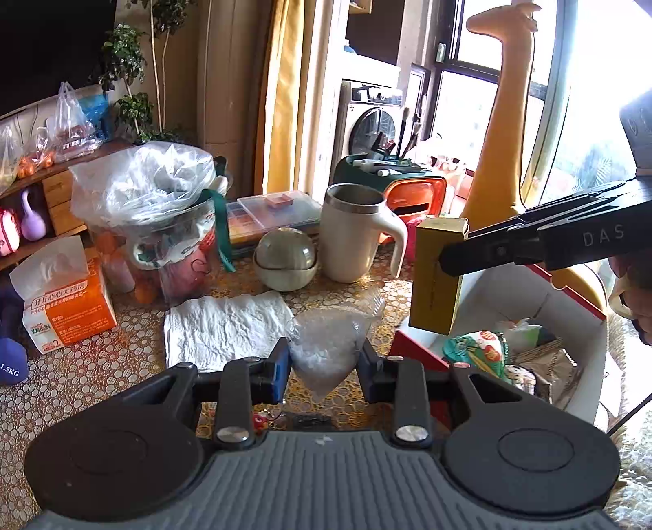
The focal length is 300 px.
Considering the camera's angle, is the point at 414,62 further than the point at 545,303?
Yes

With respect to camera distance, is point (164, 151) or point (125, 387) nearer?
point (125, 387)

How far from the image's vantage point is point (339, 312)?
0.153 m

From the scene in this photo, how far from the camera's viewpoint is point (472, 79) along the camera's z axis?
2.102 meters

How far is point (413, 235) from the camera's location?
0.514 metres

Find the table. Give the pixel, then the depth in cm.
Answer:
(81, 367), 27.7 cm

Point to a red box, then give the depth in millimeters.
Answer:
(529,326), 334 millimeters

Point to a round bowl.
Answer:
[285, 260]

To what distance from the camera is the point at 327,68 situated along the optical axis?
1353 millimetres

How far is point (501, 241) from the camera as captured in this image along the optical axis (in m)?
0.135

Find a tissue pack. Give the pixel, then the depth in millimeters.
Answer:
[64, 301], 270 millimeters

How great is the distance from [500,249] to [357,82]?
1.838 metres

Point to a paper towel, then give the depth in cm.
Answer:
(225, 326), 36.9 cm

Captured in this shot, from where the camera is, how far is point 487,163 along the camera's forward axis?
83.9cm

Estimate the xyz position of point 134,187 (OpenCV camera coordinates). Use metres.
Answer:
(-0.196, -0.087, 0.266)

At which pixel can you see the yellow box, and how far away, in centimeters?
[436,274], 17.6 centimeters

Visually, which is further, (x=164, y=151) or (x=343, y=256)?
(x=343, y=256)

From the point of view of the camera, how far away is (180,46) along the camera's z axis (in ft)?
3.808

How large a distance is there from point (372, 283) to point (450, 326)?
0.975ft

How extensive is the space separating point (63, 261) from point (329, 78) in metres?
1.562

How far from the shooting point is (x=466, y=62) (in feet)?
6.682

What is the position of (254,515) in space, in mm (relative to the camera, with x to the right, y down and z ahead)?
(-11, 39, 37)

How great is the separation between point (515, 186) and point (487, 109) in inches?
76.96
